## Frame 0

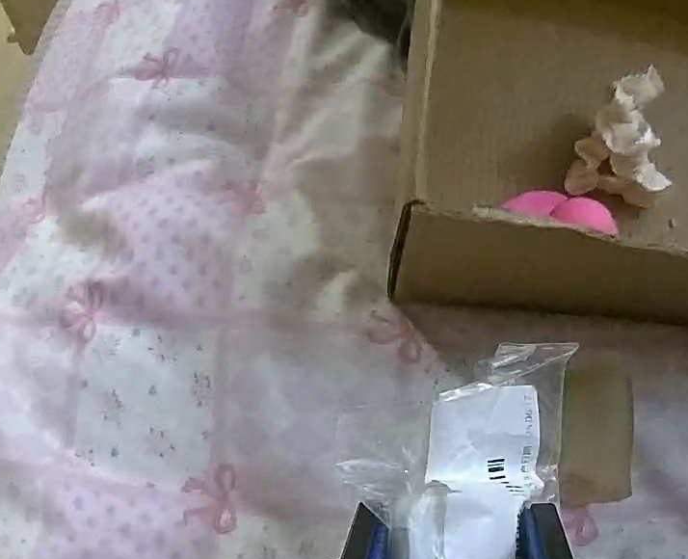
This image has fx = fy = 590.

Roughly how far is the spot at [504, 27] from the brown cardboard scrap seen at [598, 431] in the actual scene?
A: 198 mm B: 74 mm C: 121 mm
A
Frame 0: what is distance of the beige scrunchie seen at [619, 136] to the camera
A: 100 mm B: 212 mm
B
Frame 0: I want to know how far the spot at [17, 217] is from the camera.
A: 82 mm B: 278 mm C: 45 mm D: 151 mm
B
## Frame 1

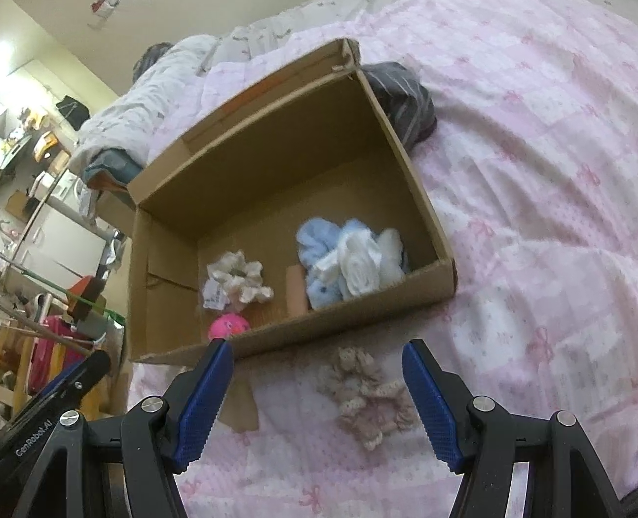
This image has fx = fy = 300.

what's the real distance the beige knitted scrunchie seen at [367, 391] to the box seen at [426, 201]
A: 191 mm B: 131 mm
B
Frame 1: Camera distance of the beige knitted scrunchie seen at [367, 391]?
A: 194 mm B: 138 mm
A
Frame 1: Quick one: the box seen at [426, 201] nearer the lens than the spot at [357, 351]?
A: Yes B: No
A
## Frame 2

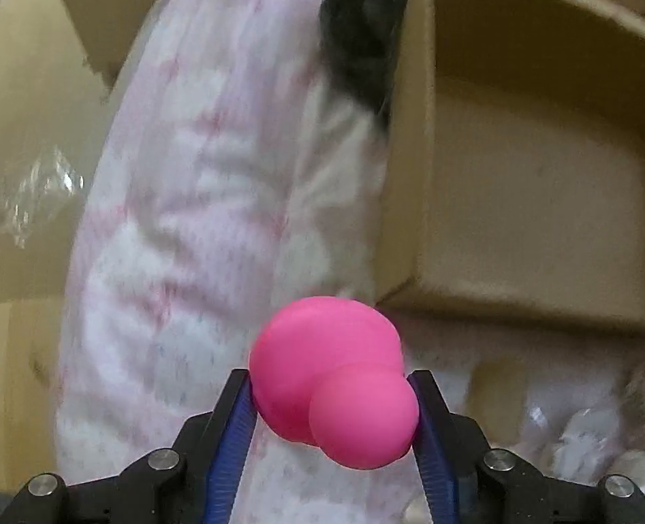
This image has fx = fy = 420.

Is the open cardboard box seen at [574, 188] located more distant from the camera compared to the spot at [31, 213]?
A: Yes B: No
B
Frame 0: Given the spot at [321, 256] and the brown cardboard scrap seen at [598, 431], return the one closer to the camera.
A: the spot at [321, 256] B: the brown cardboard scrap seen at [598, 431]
B
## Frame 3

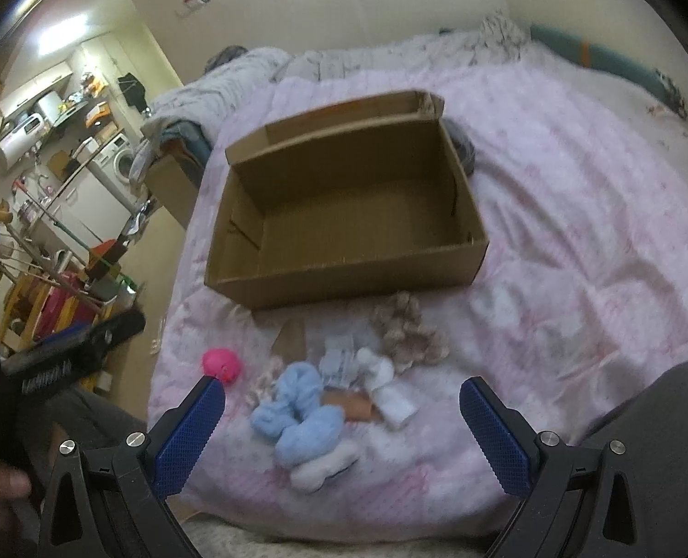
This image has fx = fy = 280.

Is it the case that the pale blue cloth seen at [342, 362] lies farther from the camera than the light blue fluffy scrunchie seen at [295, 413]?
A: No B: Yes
B
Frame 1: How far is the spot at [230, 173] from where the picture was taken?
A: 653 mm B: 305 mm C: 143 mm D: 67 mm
B
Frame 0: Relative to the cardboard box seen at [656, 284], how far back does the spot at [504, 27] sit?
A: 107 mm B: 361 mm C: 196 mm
A
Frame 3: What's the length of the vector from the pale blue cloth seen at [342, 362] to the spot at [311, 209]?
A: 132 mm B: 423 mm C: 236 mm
C
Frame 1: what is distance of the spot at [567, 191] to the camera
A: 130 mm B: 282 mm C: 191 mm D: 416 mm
C
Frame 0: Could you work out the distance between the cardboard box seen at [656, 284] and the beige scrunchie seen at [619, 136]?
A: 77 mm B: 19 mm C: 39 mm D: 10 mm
A
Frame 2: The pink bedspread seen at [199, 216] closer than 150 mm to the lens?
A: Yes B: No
B
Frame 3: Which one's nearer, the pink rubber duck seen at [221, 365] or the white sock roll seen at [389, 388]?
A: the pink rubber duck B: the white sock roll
B
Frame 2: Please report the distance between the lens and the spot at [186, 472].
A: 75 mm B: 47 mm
A
